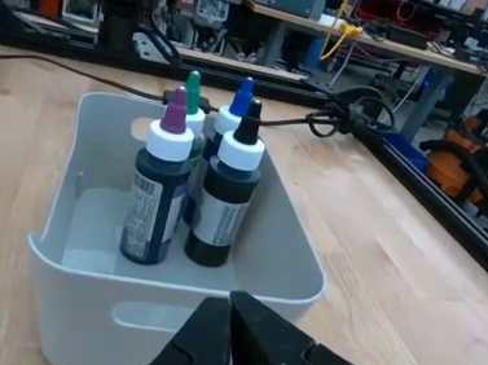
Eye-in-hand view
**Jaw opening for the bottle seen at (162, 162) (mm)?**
32 mm

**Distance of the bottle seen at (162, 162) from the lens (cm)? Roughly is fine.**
25 cm

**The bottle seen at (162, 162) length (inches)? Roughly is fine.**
5 in

